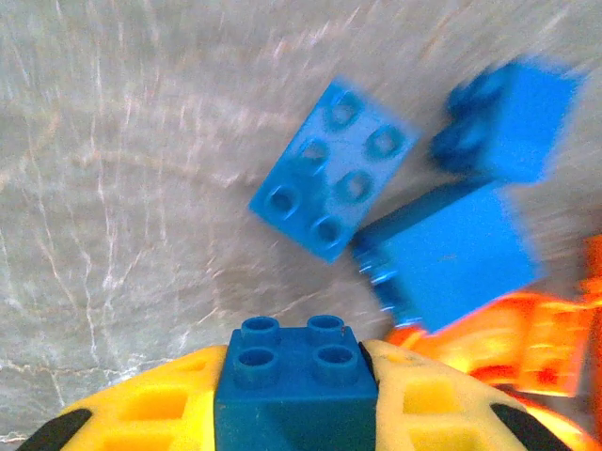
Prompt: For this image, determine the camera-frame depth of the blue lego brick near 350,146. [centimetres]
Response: 11.1 centimetres.

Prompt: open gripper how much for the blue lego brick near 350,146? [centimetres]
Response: Maybe 3.1 centimetres.

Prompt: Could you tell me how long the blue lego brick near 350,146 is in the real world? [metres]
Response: 0.048 metres, roughly.

